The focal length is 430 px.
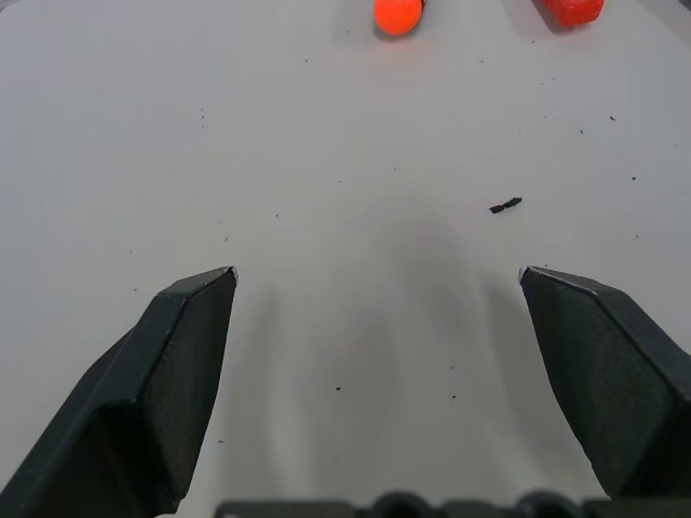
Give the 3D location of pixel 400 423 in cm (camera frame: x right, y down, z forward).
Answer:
(1.5, 4.4, 11.3)

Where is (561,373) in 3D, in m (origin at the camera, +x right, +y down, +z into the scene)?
(0.043, 0.023, 0.084)

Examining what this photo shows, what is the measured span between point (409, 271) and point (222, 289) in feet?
0.20

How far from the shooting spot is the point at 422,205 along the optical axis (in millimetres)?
143

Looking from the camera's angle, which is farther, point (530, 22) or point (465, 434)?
point (530, 22)

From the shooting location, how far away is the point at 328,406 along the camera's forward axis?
0.12 meters

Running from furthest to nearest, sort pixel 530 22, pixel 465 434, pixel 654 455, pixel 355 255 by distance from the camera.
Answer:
1. pixel 530 22
2. pixel 355 255
3. pixel 465 434
4. pixel 654 455

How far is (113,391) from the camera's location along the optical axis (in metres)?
0.06

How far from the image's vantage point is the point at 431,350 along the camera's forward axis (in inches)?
4.76

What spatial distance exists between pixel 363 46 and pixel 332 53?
0.01 m

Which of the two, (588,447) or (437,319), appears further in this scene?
(437,319)

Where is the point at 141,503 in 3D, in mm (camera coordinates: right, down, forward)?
(-31, 38, 65)

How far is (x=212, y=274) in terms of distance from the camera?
0.10m

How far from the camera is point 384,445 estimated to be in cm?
11.1

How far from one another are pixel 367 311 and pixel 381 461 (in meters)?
0.04

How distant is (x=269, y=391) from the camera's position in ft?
0.40

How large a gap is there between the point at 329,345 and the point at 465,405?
41 mm

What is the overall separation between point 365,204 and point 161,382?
9.7 centimetres

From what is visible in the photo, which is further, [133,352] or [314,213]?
[314,213]

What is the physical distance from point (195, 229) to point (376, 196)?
6.5cm

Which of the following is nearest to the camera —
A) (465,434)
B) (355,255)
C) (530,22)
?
(465,434)

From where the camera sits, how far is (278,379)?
12.4 centimetres

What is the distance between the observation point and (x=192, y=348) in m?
0.07
